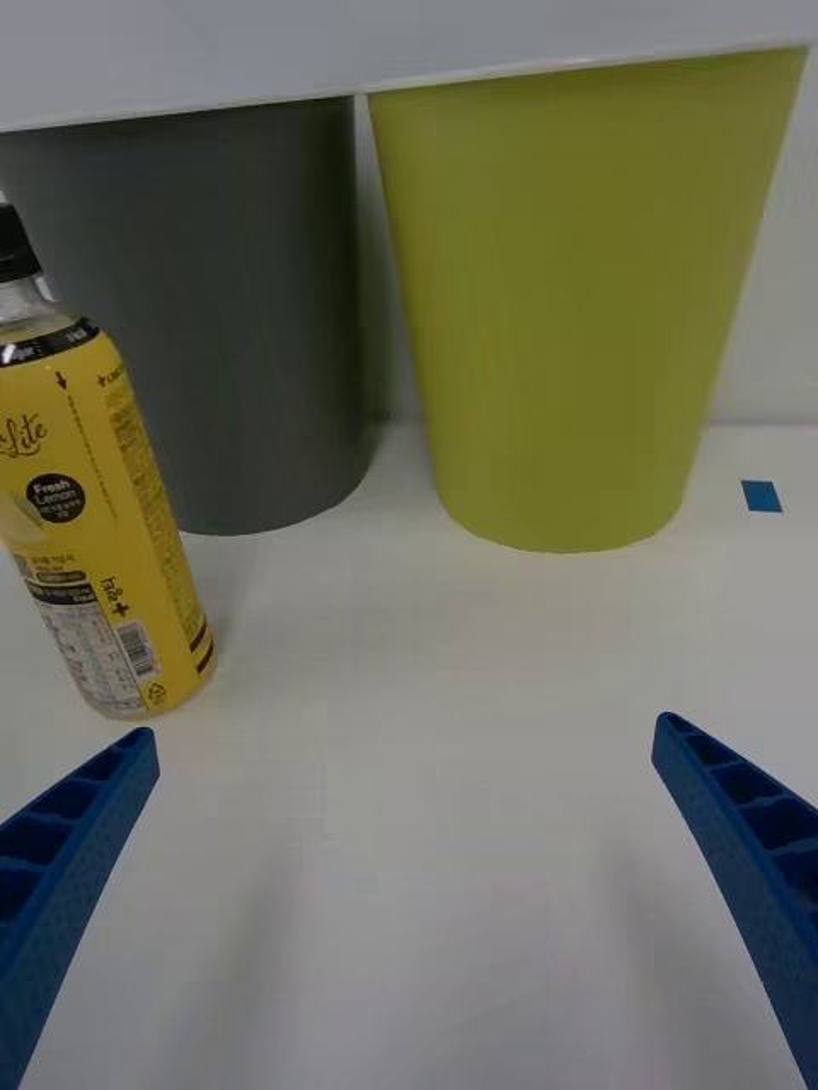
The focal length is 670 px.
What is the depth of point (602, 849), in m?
0.235
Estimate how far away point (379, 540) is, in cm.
40.6
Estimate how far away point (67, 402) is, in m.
0.222
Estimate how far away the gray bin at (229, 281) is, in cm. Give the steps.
Physical size: about 22.5 cm
Edge pixels: (173, 116), (213, 531)
Size in pixels = sqrt((213 - 173)^2 + (531 - 116)^2) = 417 px
Distance = focal length * physical size / size in pixels = 670 * 22.5 / 417 = 36.2 cm
